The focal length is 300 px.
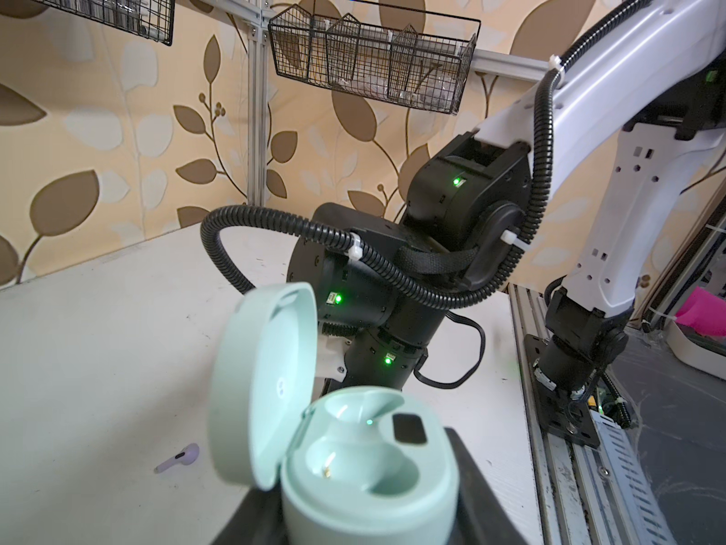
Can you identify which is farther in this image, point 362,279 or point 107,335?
point 107,335

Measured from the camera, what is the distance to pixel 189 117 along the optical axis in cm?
64.1

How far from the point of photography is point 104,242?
55.7cm

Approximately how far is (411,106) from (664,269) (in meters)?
0.617

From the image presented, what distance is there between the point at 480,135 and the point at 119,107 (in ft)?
1.963

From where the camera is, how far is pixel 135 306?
0.443 metres

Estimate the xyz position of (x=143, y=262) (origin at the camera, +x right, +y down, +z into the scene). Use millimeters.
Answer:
(-382, -16, 539)

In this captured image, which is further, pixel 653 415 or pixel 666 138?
pixel 653 415

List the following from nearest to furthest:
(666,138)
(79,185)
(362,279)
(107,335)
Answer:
(362,279) → (666,138) → (107,335) → (79,185)

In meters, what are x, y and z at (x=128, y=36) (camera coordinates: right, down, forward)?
(-0.378, -0.356, 0.500)

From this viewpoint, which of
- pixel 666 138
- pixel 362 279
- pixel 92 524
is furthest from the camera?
pixel 666 138

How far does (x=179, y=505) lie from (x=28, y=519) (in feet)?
0.921

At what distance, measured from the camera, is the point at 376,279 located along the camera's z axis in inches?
7.25

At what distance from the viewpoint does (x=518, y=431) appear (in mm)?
376

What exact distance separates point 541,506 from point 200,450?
341mm

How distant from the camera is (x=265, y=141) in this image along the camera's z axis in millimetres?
836

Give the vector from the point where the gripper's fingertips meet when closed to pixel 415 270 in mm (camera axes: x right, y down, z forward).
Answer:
(30, -52, 87)

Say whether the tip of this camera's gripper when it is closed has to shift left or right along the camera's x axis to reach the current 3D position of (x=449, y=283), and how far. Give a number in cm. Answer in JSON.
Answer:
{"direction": "right", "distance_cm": 5.3}

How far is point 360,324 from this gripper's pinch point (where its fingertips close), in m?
0.106

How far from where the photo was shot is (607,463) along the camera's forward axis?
35.6 centimetres

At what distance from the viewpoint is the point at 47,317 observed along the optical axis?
40.0cm

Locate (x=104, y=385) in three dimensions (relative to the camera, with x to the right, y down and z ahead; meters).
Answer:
(-0.277, 0.114, 0.333)

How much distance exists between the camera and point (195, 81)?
0.628 meters

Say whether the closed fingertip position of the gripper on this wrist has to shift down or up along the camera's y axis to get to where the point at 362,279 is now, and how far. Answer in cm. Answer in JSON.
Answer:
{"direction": "up", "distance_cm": 4.7}

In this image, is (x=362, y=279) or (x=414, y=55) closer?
(x=362, y=279)

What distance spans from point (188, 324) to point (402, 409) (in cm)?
43.0

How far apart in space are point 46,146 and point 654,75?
2.298 feet
